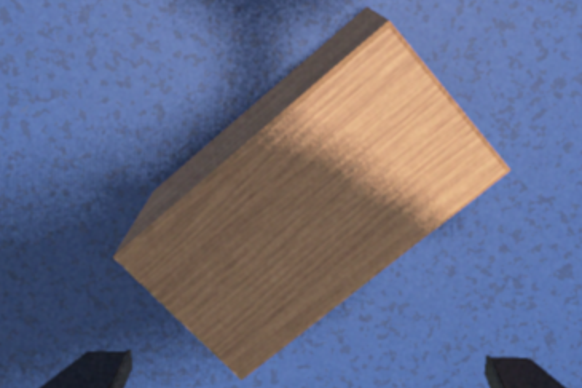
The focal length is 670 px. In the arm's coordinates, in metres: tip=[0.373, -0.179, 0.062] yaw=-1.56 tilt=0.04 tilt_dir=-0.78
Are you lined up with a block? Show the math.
Block: pixel (308, 195)
Where the gripper would land: (304, 232)
Gap right in the picture ≈ 0.001 m
Gap up in the picture ≈ 0.010 m
Picture right, in the arm's axes = (cos(yaw), sin(yaw)) = (cos(-1.56), sin(-1.56)) = (0.011, -1.000)
Picture up, in the arm's axes = (-sin(yaw), cos(yaw)) = (1.000, 0.011)
Move = gap right · picture right + gap up · picture up = 0.001 · (0.011, -1.000) + 0.010 · (1.000, 0.011) = (0.010, -0.001) m
Target = tip + move = (0.373, -0.179) + (0.010, -0.001) = (0.383, -0.180) m
Distance to move = √(0.010² + (-0.001)²) = 0.010 m
Lined up (within 0.02 m)? 0.010 < 0.02, so yes
